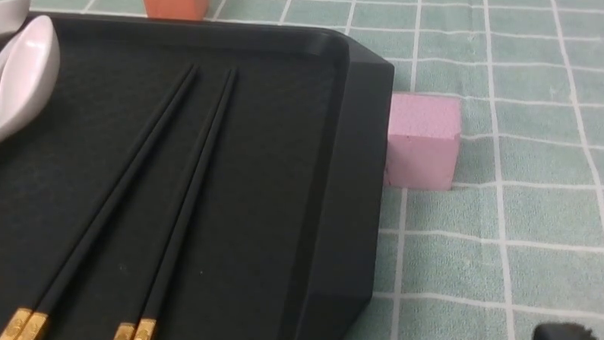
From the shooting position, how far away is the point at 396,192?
345 mm

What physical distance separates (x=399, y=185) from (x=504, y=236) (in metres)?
0.058

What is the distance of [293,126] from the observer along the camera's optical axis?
1.261ft

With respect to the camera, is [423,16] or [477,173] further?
[423,16]

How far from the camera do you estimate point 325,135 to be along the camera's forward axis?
376mm

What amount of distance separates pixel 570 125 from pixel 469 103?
5.7cm

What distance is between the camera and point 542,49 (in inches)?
17.60

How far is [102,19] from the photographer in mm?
457

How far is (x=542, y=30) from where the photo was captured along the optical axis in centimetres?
46.6

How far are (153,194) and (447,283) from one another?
0.486ft

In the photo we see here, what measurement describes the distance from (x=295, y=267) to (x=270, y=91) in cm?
14.2

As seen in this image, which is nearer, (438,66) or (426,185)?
(426,185)

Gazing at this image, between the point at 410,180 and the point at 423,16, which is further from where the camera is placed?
the point at 423,16

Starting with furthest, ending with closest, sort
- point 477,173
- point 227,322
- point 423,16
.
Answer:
1. point 423,16
2. point 477,173
3. point 227,322

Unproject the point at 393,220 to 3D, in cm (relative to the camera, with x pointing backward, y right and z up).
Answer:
(-32.9, 4.4, -2.4)

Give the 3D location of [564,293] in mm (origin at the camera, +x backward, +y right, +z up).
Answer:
(-291, 112, -53)

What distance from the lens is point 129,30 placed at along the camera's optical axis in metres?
0.454

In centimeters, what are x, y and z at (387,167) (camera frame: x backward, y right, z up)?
(-34.3, 4.3, 0.1)

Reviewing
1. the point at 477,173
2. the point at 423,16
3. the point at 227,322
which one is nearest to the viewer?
the point at 227,322

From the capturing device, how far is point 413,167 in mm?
340

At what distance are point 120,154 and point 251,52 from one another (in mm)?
121

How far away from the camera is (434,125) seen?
335mm

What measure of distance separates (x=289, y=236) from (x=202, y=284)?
0.047 meters
